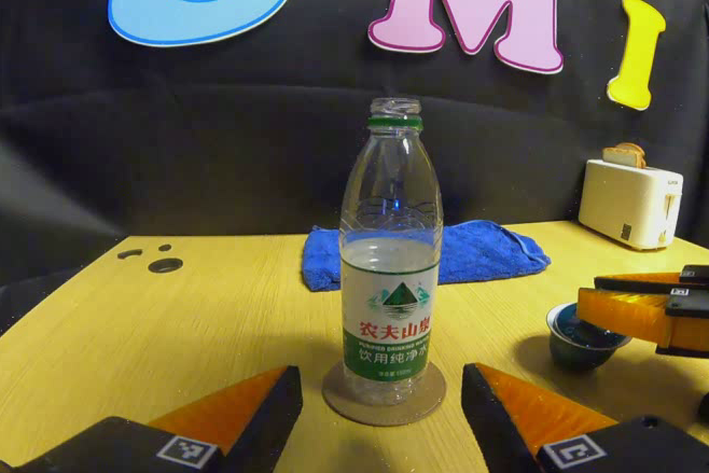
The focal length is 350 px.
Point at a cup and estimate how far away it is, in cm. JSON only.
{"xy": [579, 339], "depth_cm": 22.4}
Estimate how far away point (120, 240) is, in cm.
48.9
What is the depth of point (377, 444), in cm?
18.1
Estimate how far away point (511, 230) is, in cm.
63.0
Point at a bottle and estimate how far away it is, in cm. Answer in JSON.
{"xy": [389, 251], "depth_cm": 18.1}
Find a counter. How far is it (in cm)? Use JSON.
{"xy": [200, 336], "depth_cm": 28.1}
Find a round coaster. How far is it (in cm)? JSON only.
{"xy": [384, 414], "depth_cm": 20.6}
